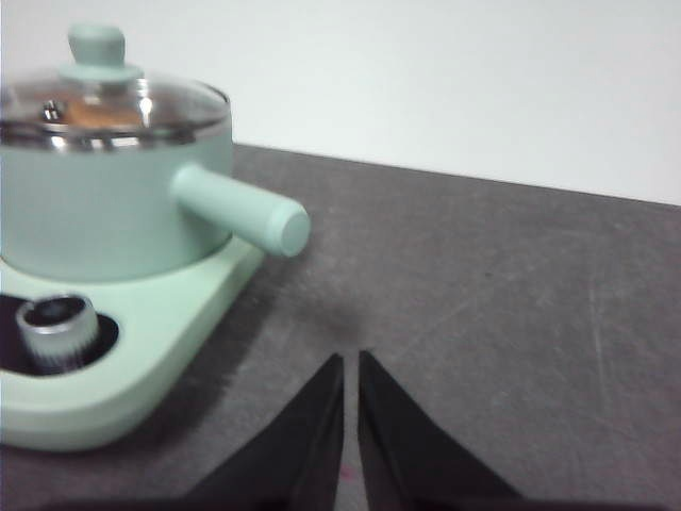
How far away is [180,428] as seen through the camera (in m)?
0.272

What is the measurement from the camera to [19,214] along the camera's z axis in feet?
0.886

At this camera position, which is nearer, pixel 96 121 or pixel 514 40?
pixel 96 121

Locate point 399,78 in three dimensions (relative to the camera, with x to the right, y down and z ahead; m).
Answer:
(0.071, -0.248, 0.679)

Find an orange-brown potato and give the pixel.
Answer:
(97, 110)

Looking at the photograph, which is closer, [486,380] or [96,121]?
[96,121]

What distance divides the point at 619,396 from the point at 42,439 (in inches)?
13.48

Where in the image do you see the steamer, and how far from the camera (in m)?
(101, 208), 0.267 m

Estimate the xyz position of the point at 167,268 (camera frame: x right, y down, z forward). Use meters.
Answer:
(-0.115, 0.009, 0.304)

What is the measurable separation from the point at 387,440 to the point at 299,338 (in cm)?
27.7

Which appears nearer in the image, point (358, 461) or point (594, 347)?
point (358, 461)

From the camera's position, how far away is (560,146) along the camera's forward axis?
0.683 m

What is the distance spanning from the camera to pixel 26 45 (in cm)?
73.1

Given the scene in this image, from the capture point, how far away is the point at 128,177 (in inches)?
10.41

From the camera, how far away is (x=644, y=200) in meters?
0.700

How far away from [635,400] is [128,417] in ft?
1.038

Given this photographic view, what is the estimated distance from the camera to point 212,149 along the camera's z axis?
299mm

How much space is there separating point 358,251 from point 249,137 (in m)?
0.370

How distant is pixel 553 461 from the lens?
0.909ft
